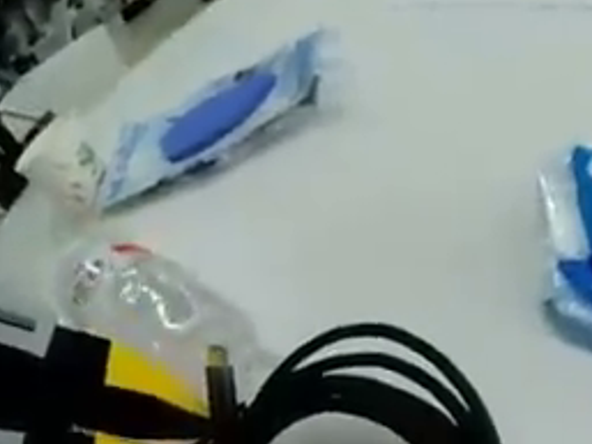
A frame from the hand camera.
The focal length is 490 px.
**I'd like to know the distance between the spot at pixel 436,77 and the flat blue wipes pack located at 210,123.**
About 16.9 centimetres.

**How far off is the flat blue wipes pack located at 210,123 from whoever took this picture?**
Somewhere near 37.0 centimetres.

**How much greater is the camera distance to the spot at pixel 229,24 than to the spot at pixel 247,134?**
Something like 30.8 centimetres.

**The spot at pixel 224,63: more than 34 centimetres from the lens or not?**
yes

**Could you check which is nearer to the camera, the spot at pixel 120,3 or the spot at pixel 436,77?**
Pretty sure it's the spot at pixel 436,77.

**Depth to the spot at pixel 247,242, please.**
26.7 centimetres from the camera.

**Distance, the spot at pixel 229,24 to the spot at pixel 254,104?**
Roughly 34.3 centimetres in a straight line.

**Could you work out the distance between the spot at pixel 224,63 and the spot at pixel 247,134?**
Looks like 22.2 centimetres.

